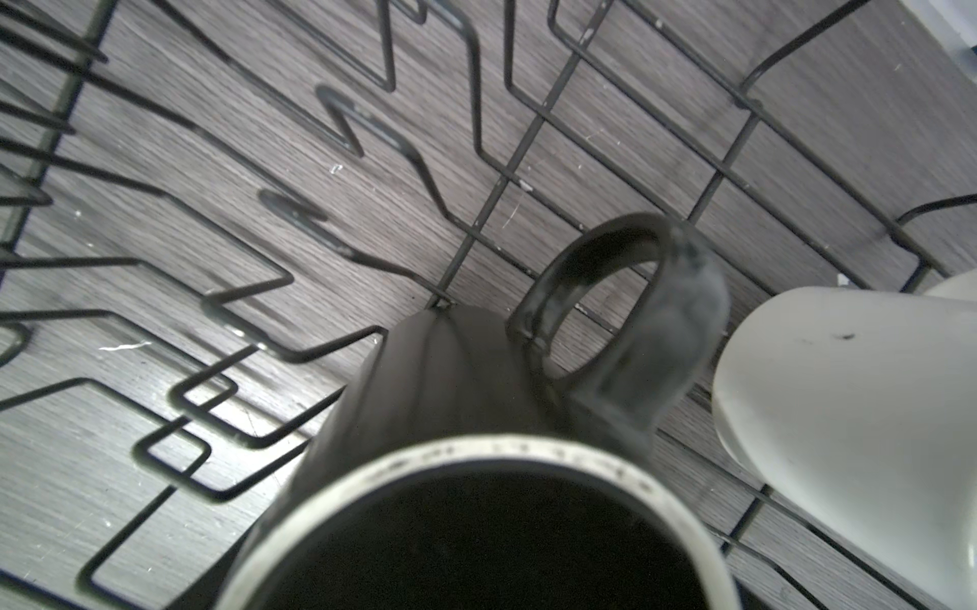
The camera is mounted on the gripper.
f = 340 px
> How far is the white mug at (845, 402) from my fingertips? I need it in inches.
About 4.9 inches from the white mug at (845, 402).
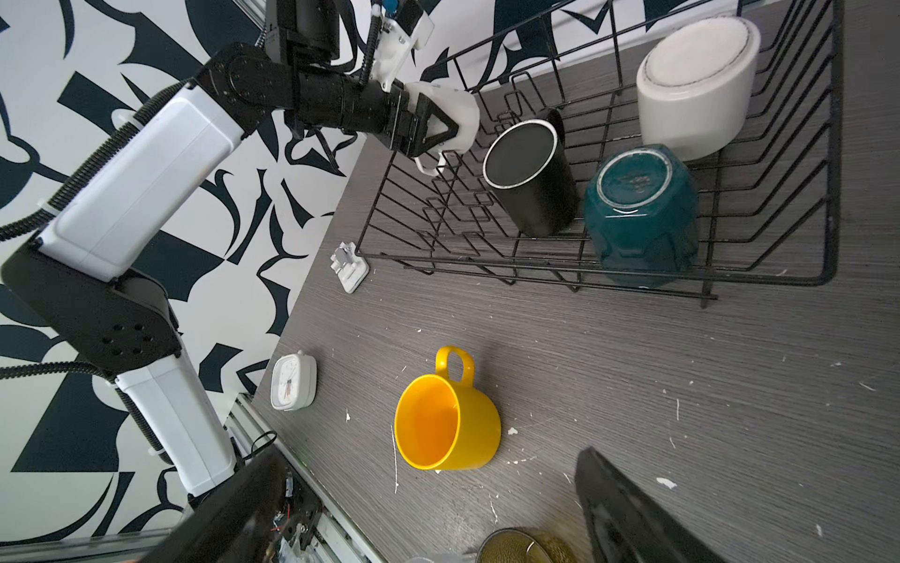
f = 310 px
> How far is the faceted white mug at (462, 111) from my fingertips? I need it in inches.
About 17.5 inches from the faceted white mug at (462, 111).
